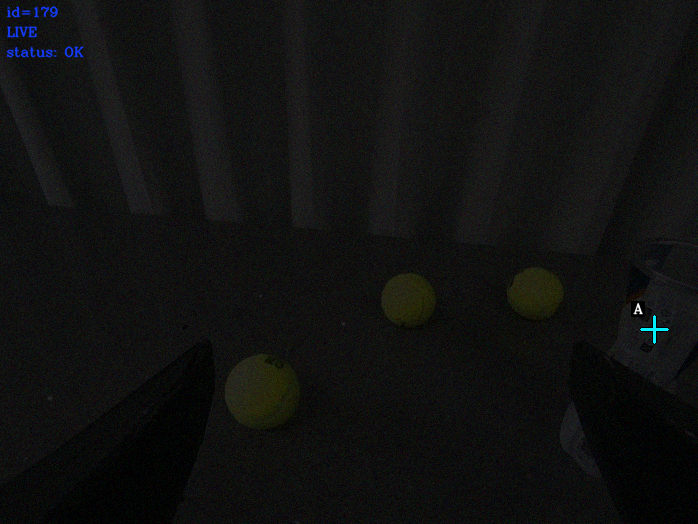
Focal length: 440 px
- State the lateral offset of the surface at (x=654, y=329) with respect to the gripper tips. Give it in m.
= right 0.199
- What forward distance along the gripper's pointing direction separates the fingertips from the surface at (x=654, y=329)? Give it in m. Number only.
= 0.155
